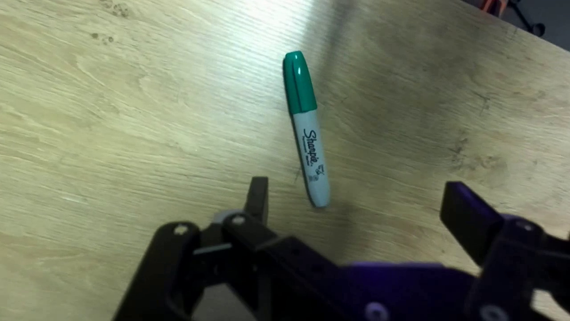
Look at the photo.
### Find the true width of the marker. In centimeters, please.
Around 2.3cm.

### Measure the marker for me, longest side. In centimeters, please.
Around 14.1cm.

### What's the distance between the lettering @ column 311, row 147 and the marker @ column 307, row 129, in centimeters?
Around 1.7cm.

